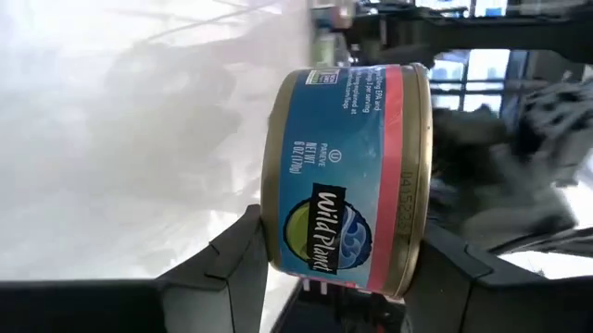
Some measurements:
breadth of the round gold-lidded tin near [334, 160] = 4 cm
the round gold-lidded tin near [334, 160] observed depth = 8 cm
